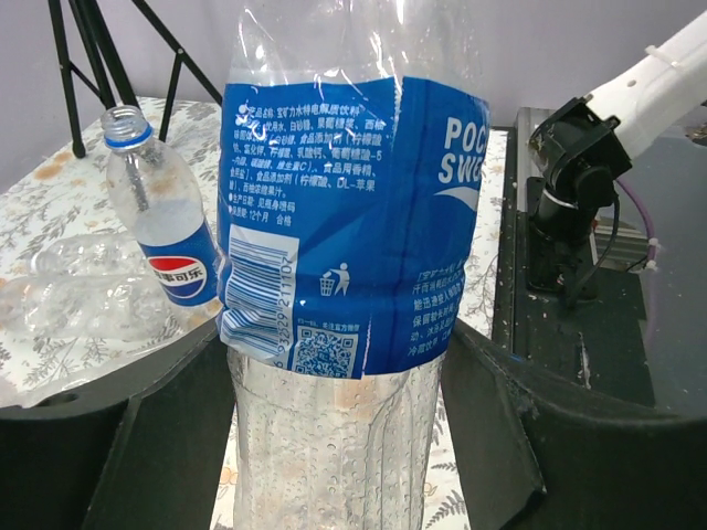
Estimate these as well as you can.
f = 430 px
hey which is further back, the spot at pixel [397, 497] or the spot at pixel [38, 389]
spot at pixel [38, 389]
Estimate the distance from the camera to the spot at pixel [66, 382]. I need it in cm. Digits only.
41.3
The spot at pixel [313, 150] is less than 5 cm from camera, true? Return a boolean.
False
